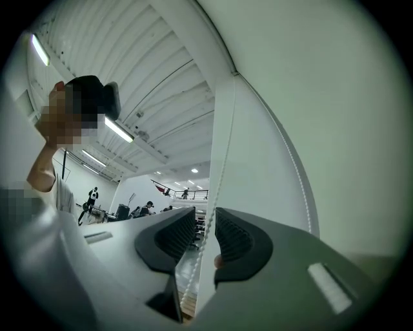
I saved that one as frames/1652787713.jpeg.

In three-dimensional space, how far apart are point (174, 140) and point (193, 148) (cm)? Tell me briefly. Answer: Around 42 centimetres, point to point.
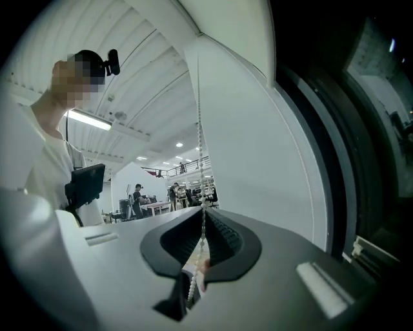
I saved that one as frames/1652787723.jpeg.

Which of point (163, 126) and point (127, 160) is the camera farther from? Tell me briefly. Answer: Looks like point (127, 160).
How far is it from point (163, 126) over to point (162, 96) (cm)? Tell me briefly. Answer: About 79 centimetres.
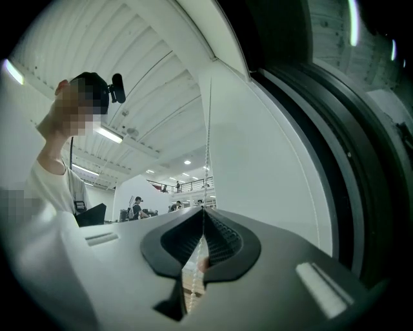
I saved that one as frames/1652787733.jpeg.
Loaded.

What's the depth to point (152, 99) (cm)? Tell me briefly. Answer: Somewhere near 121 centimetres.
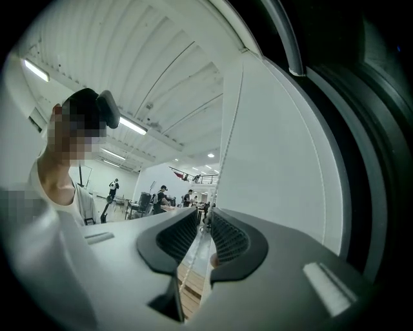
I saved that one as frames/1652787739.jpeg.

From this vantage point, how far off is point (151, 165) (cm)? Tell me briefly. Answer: The camera is 375 centimetres from point (151, 165).
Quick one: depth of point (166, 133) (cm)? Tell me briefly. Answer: 209 centimetres, roughly.
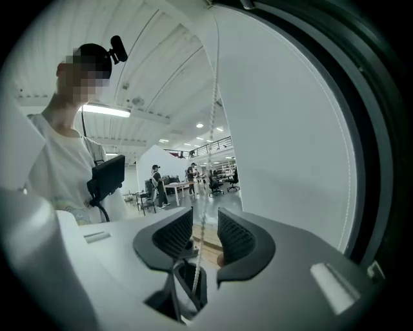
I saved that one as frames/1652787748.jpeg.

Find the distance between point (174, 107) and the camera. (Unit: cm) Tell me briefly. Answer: It's roughly 194 centimetres from the lens.
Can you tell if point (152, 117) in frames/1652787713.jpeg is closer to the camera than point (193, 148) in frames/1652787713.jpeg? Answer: yes
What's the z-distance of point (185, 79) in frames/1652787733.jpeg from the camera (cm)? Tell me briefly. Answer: Its depth is about 103 centimetres.
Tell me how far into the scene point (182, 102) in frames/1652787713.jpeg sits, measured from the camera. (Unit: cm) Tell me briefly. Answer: It's roughly 124 centimetres from the lens.
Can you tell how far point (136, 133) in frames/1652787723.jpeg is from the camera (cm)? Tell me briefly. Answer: It's about 196 centimetres away.
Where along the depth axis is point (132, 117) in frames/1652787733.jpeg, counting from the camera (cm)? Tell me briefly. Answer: Approximately 139 centimetres.
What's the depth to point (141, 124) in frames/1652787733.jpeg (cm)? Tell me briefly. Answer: Looks like 155 centimetres.
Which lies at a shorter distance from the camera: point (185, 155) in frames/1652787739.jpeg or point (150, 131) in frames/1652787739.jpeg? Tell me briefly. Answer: Closer: point (150, 131) in frames/1652787739.jpeg
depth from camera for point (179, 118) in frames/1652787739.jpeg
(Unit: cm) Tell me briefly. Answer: 165 centimetres.
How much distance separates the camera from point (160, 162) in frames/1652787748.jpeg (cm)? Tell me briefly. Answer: Looks like 421 centimetres.
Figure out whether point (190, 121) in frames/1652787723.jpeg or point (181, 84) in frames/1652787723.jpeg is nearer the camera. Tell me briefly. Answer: Point (181, 84) in frames/1652787723.jpeg is nearer.
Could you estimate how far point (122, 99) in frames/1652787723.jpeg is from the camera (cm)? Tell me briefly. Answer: The depth is 115 centimetres.
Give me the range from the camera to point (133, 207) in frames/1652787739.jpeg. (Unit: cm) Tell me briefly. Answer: Its depth is about 278 centimetres.
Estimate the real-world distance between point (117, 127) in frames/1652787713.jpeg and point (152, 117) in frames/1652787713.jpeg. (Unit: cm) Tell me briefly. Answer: Estimated: 62 centimetres.
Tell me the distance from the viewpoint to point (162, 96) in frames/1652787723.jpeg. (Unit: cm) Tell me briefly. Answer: Roughly 135 centimetres.
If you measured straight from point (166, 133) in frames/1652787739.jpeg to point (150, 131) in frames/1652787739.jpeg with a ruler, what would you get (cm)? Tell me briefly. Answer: The distance is about 37 centimetres.
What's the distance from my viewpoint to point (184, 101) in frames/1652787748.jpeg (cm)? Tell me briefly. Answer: Maybe 182 centimetres.
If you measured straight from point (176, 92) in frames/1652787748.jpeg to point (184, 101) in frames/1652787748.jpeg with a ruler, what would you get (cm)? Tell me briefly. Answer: About 31 centimetres, straight-line.
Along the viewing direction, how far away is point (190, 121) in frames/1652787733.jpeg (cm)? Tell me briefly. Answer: About 166 centimetres.
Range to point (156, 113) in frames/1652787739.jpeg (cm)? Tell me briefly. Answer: Depth: 157 centimetres.
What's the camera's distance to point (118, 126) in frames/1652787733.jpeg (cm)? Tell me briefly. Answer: Approximately 146 centimetres.
